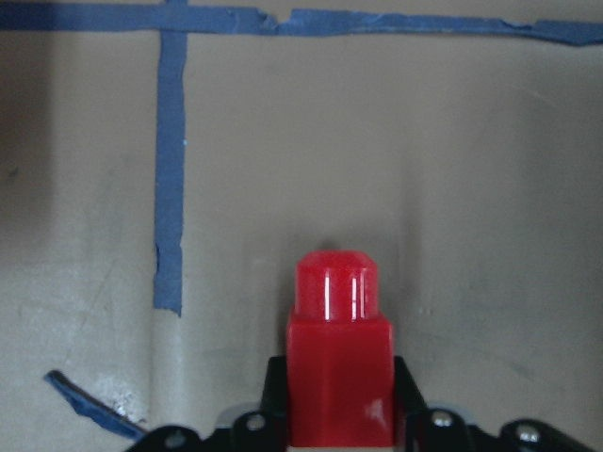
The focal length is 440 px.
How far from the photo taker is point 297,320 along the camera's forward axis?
0.132 meters

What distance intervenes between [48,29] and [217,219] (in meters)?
0.091

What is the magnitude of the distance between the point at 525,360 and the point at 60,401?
0.172 m

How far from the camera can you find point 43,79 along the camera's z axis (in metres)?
0.156

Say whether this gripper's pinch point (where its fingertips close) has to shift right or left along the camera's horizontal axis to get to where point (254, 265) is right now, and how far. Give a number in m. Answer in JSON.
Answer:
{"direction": "left", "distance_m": 0.030}

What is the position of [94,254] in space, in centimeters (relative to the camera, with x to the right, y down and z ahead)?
(-7.5, 1.0, 15.8)

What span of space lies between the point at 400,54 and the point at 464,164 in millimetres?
47

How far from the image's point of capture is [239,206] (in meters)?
0.159

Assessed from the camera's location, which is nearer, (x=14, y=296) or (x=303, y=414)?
(x=303, y=414)

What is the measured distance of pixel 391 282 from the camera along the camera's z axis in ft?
0.531

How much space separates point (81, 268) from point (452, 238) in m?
0.136

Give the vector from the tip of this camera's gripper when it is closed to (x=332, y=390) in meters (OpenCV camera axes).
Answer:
(-0.003, -0.010, -0.033)

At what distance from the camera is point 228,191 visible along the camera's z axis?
0.159m

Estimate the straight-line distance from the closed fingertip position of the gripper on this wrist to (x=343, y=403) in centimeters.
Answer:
3.3

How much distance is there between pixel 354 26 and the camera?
159 millimetres

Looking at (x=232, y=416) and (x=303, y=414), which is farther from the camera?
(x=232, y=416)

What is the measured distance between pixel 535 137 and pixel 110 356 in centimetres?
17.6

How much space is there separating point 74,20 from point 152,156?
5.6cm

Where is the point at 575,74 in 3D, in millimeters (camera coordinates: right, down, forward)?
(101, -56, 163)

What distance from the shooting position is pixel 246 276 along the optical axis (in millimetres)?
160

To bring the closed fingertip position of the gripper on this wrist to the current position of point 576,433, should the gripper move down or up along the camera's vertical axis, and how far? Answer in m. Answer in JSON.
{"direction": "down", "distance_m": 0.021}

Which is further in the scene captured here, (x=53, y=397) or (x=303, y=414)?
(x=53, y=397)

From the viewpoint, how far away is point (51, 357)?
0.158m

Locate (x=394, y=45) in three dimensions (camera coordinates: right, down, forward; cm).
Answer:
(3.3, -6.6, 16.0)

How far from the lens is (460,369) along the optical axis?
16.3cm
